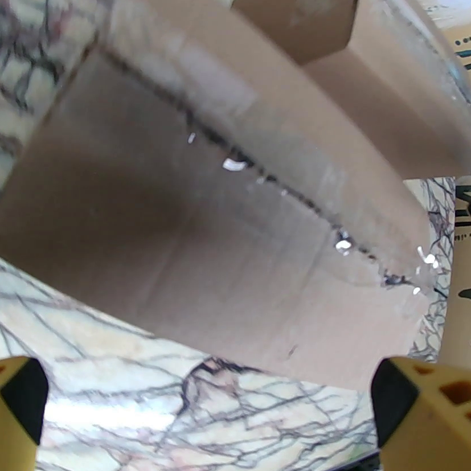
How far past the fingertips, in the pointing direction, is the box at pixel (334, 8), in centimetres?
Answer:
Roughly 19.3 centimetres ahead of the tips.
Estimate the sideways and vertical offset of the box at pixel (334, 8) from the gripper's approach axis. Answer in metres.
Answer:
It's 0.097 metres right and 0.094 metres up.
